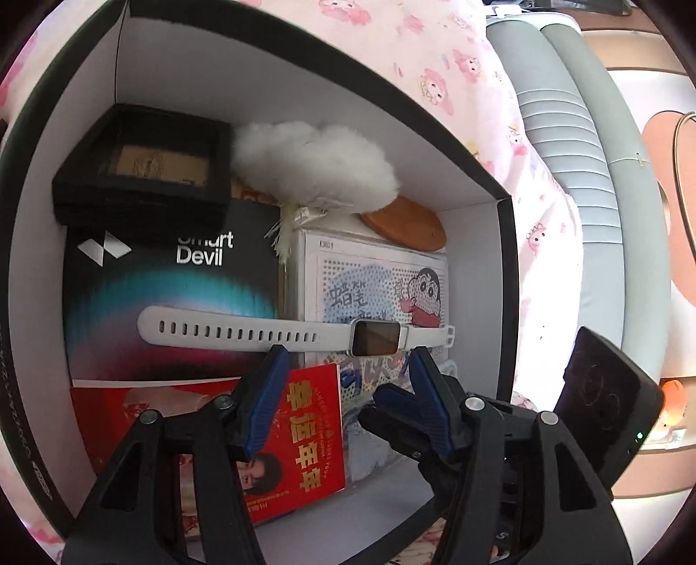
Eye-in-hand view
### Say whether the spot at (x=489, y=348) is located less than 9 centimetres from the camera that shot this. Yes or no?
No.

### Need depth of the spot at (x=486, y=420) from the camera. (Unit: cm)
I'd say 6.9 centimetres.

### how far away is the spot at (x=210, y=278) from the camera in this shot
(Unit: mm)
Roughly 109 millimetres.

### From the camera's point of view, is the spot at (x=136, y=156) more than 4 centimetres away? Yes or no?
Yes.

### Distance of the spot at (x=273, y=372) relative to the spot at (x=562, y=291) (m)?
The distance is about 0.553 metres.

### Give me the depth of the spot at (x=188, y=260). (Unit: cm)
The depth is 10.2 centimetres.

